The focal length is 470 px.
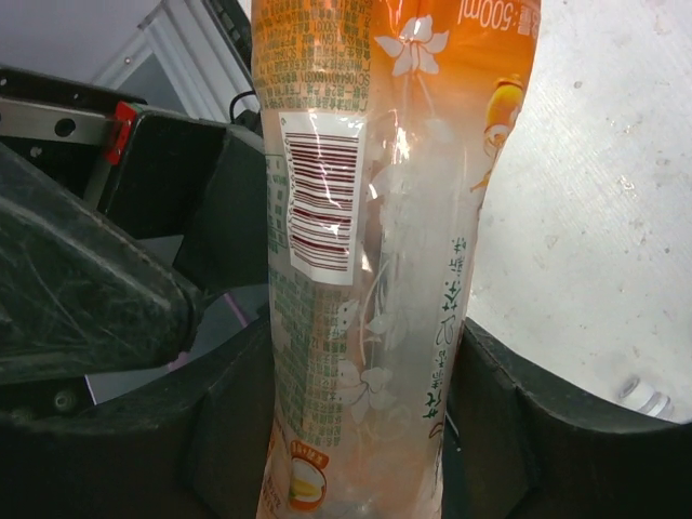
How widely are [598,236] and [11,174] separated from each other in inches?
17.08

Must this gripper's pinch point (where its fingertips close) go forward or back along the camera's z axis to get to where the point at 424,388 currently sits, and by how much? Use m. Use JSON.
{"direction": "back", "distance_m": 0.040}

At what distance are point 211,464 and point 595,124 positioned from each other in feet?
1.438

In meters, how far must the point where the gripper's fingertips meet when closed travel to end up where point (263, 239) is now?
0.053

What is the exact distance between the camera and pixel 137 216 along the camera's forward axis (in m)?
0.170

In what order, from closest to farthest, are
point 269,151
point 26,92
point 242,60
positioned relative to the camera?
point 269,151
point 26,92
point 242,60

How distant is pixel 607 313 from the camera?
0.409 m

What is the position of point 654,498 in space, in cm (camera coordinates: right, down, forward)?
(2.9, 2.3, 4.2)

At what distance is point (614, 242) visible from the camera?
40.4cm

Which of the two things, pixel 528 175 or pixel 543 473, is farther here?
pixel 528 175

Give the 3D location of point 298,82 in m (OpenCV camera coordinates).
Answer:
(-0.009, -0.035, 0.093)

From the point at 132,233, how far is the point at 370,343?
111mm

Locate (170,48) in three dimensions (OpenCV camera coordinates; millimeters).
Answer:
(-217, -262, 591)

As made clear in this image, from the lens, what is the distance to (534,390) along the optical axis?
0.259 feet

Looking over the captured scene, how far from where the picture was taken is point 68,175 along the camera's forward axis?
0.155m

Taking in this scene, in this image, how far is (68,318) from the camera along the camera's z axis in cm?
7.8

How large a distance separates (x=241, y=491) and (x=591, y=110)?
0.433 metres

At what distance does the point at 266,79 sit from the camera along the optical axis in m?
0.099

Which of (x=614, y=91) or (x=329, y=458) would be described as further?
(x=614, y=91)

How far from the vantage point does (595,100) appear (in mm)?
405

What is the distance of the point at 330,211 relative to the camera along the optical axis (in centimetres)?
9.6

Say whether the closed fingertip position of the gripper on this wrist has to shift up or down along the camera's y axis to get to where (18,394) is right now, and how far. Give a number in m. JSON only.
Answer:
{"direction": "down", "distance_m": 0.034}

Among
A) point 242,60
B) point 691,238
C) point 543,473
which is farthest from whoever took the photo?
point 242,60

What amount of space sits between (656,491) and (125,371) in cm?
7.4

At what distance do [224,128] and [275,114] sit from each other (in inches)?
3.59

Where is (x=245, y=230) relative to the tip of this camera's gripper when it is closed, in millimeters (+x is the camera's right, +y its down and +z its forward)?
(-44, -29, 32)
